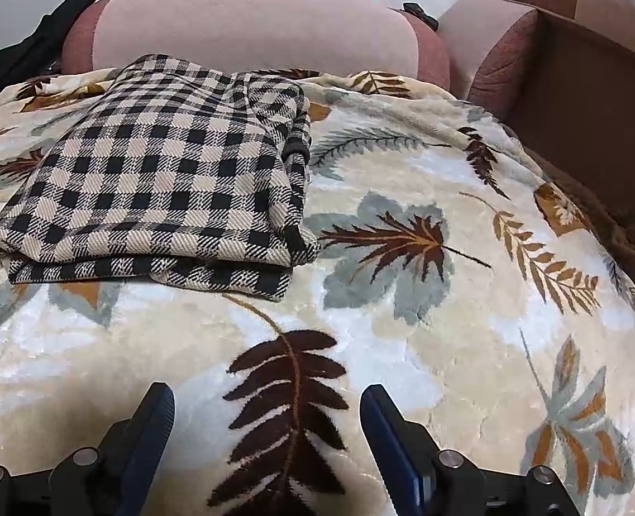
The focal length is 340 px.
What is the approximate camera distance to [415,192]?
33.3 cm

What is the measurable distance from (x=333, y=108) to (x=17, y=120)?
0.500 meters

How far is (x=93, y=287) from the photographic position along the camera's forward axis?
0.177m

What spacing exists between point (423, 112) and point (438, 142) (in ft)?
0.364

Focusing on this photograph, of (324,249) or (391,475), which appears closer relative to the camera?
(391,475)

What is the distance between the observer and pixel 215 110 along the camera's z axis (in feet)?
0.876

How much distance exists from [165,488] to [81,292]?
12.9cm

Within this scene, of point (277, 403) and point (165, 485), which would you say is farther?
point (277, 403)

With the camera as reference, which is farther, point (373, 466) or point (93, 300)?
point (93, 300)

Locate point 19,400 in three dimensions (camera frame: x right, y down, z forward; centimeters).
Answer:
(-14.6, 6.7, 11.1)

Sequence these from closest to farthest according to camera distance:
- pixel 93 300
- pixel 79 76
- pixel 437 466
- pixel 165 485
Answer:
pixel 437 466
pixel 165 485
pixel 93 300
pixel 79 76

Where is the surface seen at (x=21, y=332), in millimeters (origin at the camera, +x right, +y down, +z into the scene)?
(-167, 38, 139)

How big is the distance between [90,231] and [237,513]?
17.3cm

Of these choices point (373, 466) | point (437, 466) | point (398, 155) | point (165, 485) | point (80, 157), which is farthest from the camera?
point (398, 155)

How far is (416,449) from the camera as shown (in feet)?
0.253

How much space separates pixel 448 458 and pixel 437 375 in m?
0.105

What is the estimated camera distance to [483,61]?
609 mm

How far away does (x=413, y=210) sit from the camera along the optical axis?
0.305 meters

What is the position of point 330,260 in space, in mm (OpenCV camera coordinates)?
(9, 2, 233)

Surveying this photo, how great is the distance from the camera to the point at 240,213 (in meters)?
0.200

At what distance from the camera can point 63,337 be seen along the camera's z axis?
0.146m

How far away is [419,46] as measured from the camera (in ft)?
2.010

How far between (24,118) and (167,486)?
578mm
